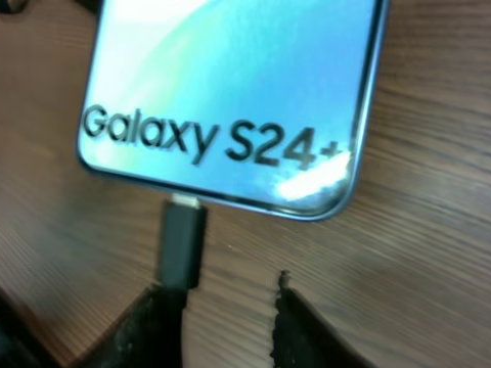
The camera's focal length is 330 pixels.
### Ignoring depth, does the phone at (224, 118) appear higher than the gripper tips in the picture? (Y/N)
Y

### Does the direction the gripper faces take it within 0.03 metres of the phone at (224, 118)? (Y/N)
N

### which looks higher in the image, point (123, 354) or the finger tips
the finger tips

